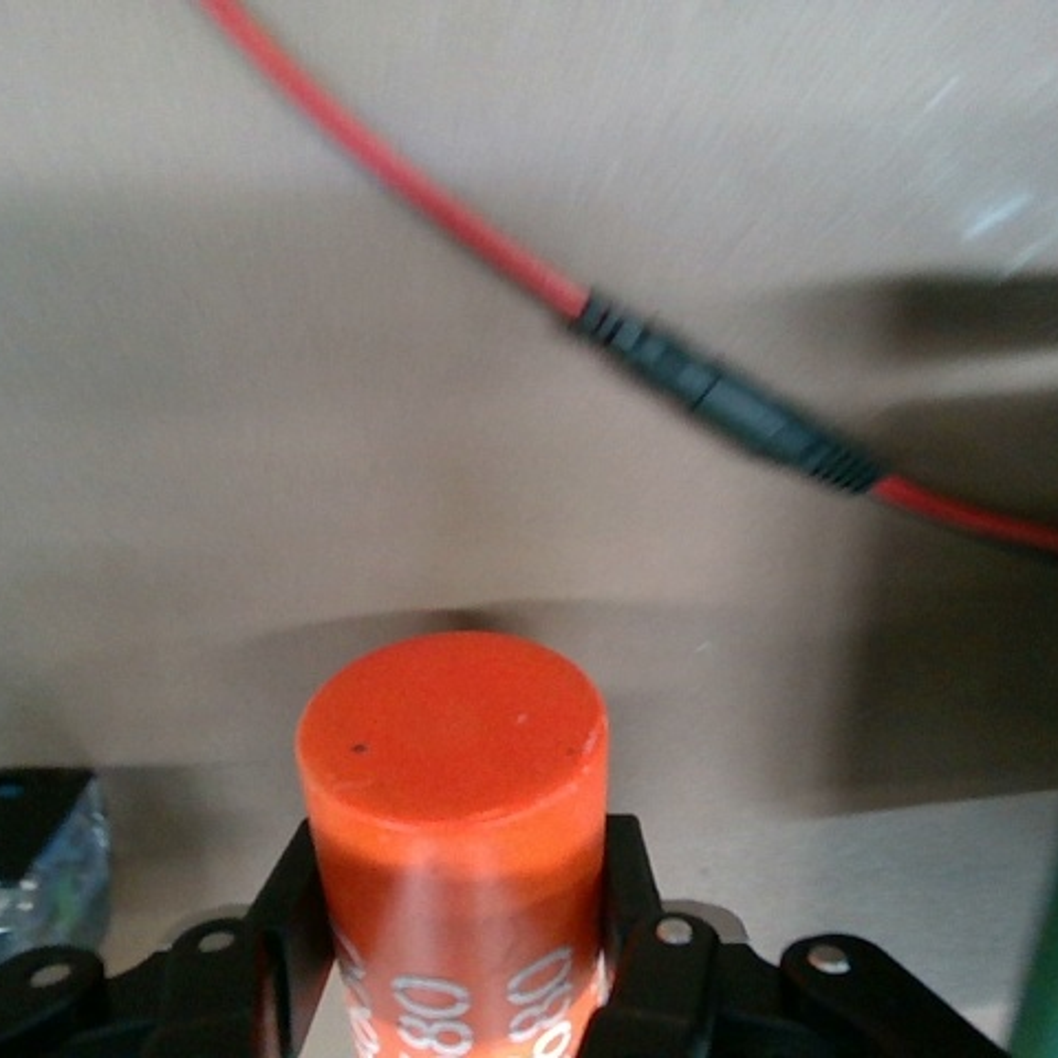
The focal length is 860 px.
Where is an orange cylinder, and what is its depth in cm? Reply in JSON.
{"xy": [452, 750], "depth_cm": 12.8}
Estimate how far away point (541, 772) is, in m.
0.125
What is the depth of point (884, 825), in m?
0.193
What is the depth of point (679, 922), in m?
0.116
